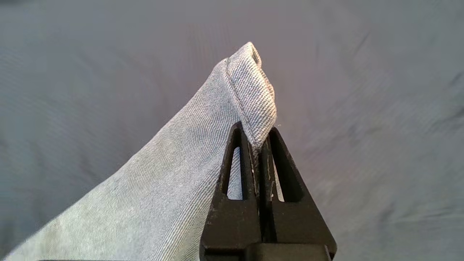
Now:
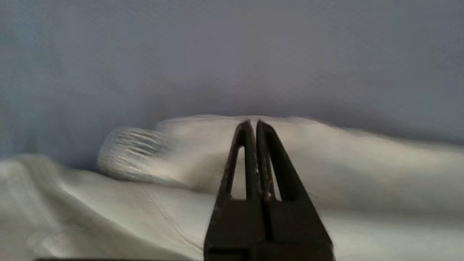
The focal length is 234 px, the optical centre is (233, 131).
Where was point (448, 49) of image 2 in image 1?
[353, 132]
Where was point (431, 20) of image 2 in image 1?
[338, 112]
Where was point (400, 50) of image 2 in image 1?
[321, 134]
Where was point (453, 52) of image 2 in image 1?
[357, 133]
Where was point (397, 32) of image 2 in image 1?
[316, 121]
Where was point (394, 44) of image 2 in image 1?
[315, 129]
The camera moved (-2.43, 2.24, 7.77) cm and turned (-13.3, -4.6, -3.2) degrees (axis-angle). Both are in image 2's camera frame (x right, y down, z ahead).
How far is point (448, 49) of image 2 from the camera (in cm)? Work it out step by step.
Match in image 1: (353, 132)
Lens distortion: small
Corrected for the turn = (353, 132) rotated by (13.3, 4.6, 3.2) degrees = (382, 83)
Parallax in x = 382 - 448 = -66 px
Pixels from centre = 382 - 233 = 149 px
Depth = (focal length × move right - pixels from centre × move ahead) / parallax = (234 × (-2.43) - 149 × 7.77) / (-66) = (-568.62 - 1157.73) / (-66) = -1726.35 / (-66) = 26.2 cm
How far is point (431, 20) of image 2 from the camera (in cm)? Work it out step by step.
Match in image 1: (338, 112)
Lens distortion: small
Corrected for the turn = (338, 112) rotated by (13.3, 4.6, 3.2) degrees = (370, 60)
Parallax in x = 370 - 431 = -61 px
Pixels from centre = 370 - 233 = 137 px
Depth = (focal length × move right - pixels from centre × move ahead) / parallax = (234 × (-2.43) - 137 × 7.77) / (-61) = (-568.62 - 1064.49) / (-61) = -1633.11 / (-61) = 26.8 cm
